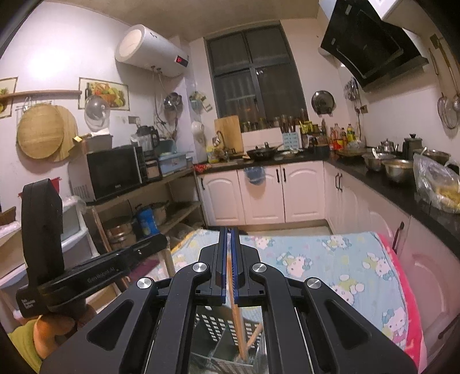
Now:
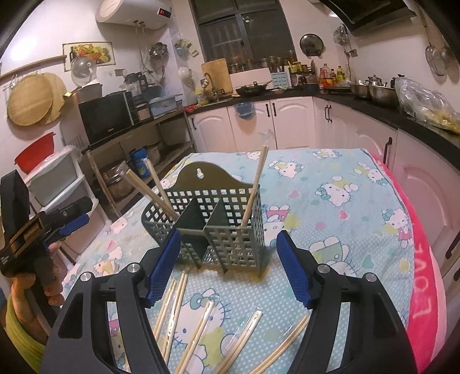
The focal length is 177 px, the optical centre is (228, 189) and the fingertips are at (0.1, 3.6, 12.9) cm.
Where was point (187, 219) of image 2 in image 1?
[194, 341]
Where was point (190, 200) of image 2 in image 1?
[197, 320]
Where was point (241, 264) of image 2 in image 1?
out of view
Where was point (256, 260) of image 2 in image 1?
[255, 365]
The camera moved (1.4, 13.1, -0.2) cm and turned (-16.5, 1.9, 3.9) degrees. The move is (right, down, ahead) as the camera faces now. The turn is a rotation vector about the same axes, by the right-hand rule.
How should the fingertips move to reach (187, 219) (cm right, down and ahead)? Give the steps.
Match in image 1: (194, 341)
Lens distortion: too large to triangulate
Depth ~ 26.4 cm
Right of the camera ~ -6.3 cm
Down from the camera ~ 4.7 cm
Offset = (right, down, depth) - fingertips = (-6.3, 4.7, 26.4) - (0.1, 3.6, 12.9) = (-6.4, 1.1, 13.5) cm
Between the fingers? no
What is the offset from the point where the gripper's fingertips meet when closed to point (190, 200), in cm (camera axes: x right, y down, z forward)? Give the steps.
Match in image 1: (197, 320)
Lens distortion: too large to triangulate
Depth ~ 29.8 cm
Right of the camera ~ -6.6 cm
Down from the camera ~ 1.9 cm
Offset = (right, down, depth) - fingertips = (-6.6, 1.9, 29.8) - (0.1, 3.6, 12.9) = (-6.7, -1.7, 16.9) cm
Between the fingers? no
